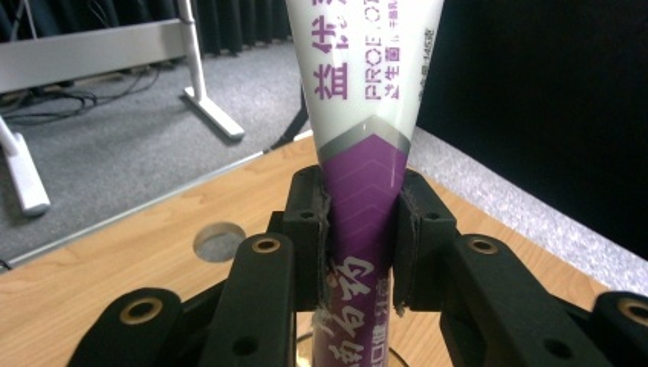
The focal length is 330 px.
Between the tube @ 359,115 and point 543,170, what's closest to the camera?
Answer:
the tube @ 359,115
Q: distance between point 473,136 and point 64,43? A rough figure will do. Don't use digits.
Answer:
one thousand four hundred ninety-four millimetres
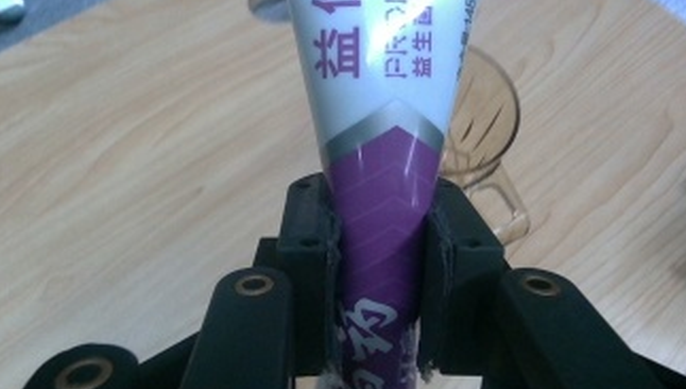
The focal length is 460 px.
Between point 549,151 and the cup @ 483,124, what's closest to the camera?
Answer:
the cup @ 483,124
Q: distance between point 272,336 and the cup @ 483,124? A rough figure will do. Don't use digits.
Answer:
two hundred seven millimetres
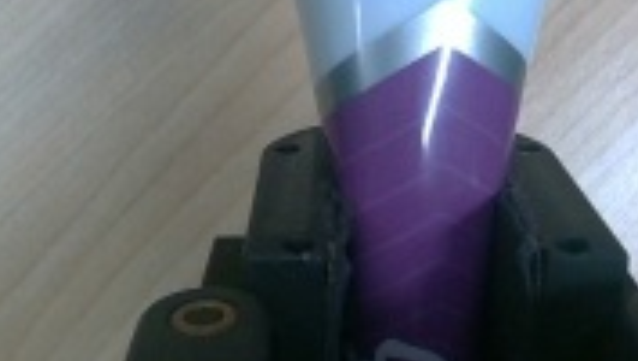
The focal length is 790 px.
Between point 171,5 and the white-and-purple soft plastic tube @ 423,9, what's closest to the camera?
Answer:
the white-and-purple soft plastic tube @ 423,9
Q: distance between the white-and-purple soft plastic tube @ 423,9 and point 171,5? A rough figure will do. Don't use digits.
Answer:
one hundred six millimetres
